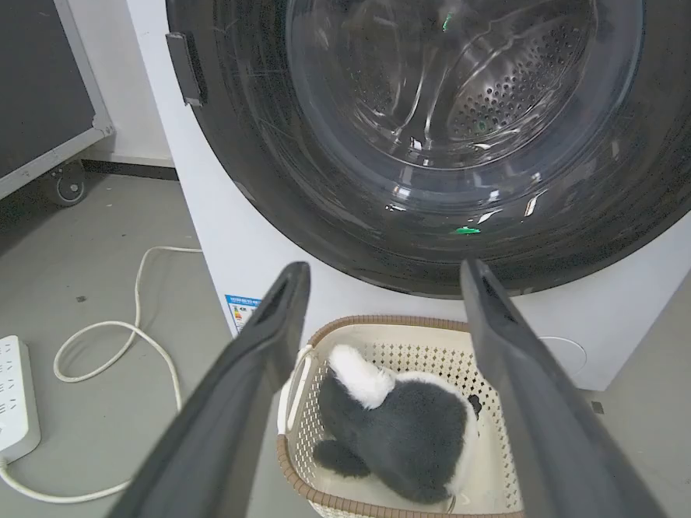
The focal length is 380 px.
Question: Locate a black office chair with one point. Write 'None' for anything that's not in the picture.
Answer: None

Question: Find the depth of point (627, 87). (in m)
Answer: 0.298 metres

Question: Find the steel drum. Give the pixel, then the depth in m. Write 'None' for anything that's not in the picture.
Answer: (514, 97), 0.358 metres

